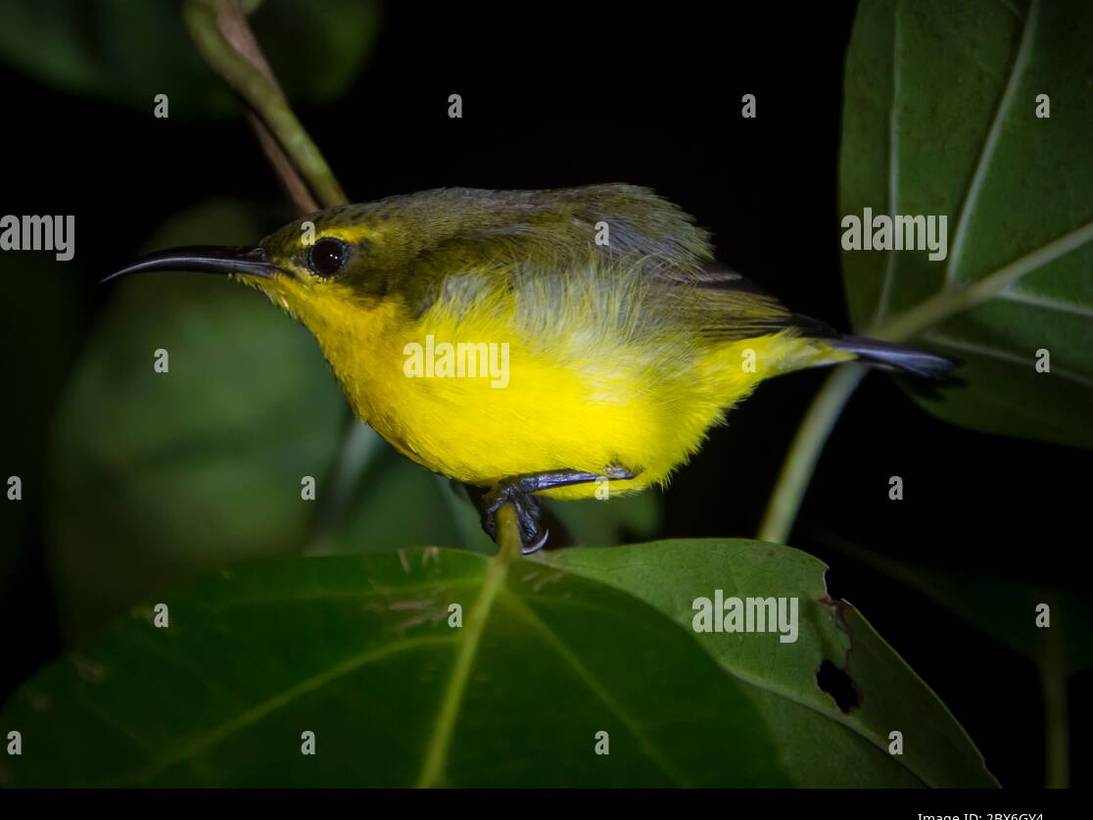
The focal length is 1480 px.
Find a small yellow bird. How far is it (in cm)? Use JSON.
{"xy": [534, 330], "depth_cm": 18.4}
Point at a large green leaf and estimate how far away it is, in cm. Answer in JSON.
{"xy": [477, 679], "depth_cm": 15.8}
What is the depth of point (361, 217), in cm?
18.6
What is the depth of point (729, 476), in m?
0.231
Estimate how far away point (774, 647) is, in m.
0.176
